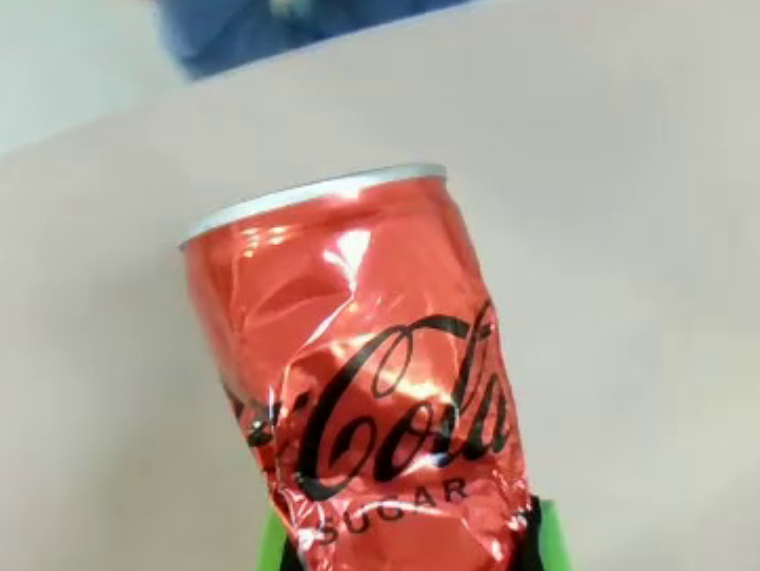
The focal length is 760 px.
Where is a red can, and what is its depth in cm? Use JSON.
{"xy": [342, 298], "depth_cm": 11.9}
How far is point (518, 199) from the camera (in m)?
0.288
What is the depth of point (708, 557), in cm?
30.6
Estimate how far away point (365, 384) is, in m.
0.119
